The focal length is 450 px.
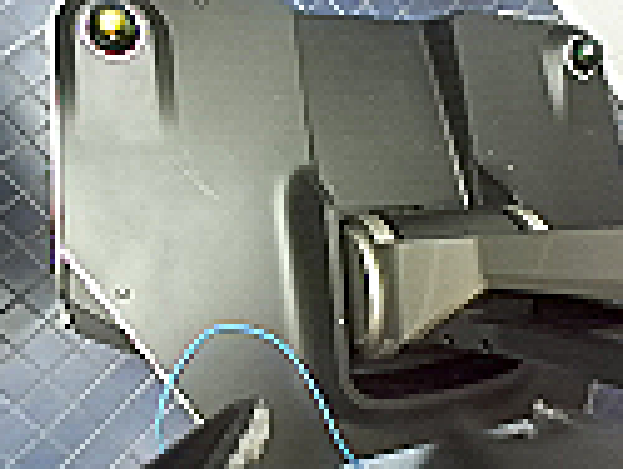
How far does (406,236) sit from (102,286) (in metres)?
0.246

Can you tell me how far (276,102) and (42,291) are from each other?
43.4 cm

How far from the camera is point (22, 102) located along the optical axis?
2.038 feet

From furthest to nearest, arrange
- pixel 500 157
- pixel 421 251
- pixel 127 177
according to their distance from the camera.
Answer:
1. pixel 500 157
2. pixel 127 177
3. pixel 421 251

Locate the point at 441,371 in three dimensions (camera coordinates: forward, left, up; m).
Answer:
(0.437, -0.127, -0.135)

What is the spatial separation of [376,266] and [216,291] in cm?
13.9

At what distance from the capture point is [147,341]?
357 millimetres

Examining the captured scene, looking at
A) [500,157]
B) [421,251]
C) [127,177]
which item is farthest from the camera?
[500,157]

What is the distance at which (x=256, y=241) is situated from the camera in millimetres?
402

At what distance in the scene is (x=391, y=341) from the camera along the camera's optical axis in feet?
1.129

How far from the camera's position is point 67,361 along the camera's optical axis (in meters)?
0.618

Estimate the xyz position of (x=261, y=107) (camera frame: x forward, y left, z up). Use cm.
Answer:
(43.5, 4.8, 12.3)

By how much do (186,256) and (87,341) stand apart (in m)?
0.351

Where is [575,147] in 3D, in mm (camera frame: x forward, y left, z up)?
(567, -333, 110)

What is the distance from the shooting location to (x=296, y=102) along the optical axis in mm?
448

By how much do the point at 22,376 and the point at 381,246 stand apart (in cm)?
54.8

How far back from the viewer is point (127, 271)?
363mm

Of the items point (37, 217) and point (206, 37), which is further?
point (37, 217)

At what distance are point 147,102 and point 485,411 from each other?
0.437m

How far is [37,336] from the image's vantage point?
608 mm

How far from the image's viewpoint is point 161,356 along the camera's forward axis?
358 mm

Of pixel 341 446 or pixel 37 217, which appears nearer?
pixel 341 446

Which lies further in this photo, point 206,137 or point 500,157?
point 500,157
